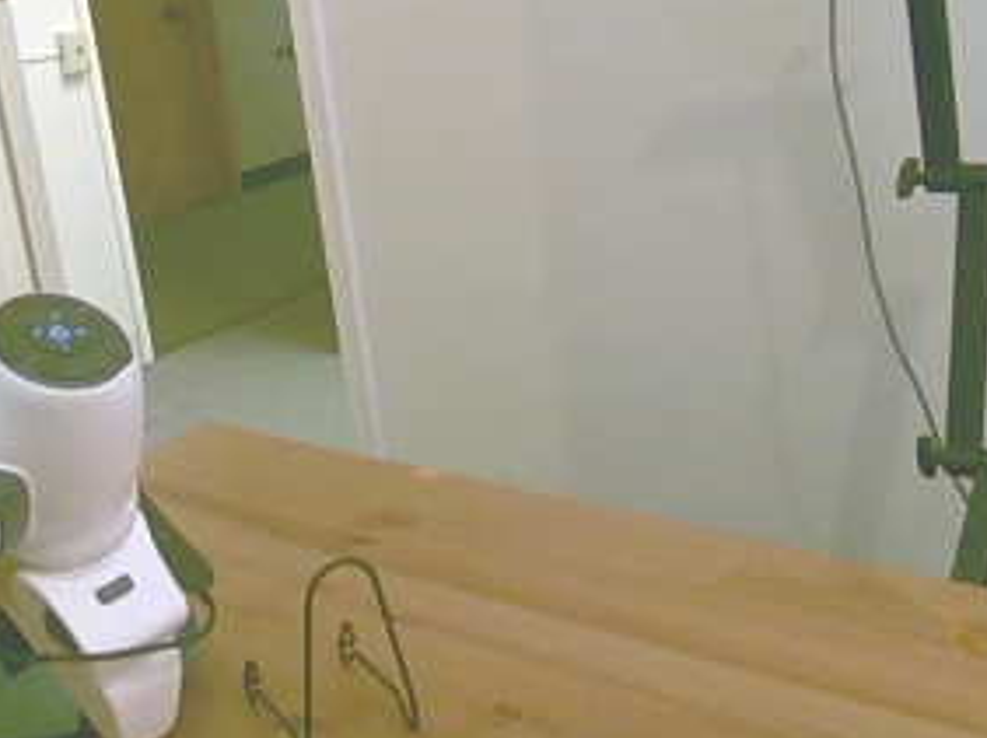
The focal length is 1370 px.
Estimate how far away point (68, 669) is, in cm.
78.0
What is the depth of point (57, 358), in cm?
65.0
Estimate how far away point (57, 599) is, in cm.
72.0
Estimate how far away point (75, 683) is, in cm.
77.9
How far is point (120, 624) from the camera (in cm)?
72.3
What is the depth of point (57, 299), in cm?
68.4
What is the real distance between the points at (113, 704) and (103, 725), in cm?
4.8
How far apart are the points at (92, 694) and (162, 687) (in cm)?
4.5
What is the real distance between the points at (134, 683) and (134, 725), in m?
0.029
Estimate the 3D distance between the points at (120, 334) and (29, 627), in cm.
22.8
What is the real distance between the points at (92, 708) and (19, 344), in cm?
24.5
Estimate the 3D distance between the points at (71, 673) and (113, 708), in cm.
5.8
